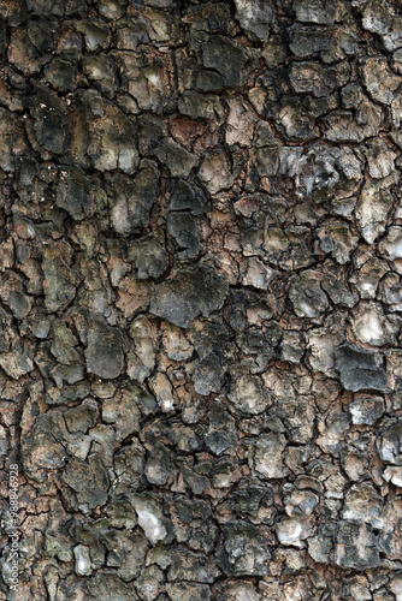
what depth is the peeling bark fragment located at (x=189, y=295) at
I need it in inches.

21.4 inches.

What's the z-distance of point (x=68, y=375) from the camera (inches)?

21.8 inches.

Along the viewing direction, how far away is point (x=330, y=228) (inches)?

21.2 inches.

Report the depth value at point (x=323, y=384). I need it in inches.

21.5 inches.

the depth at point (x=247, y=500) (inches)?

21.6 inches.

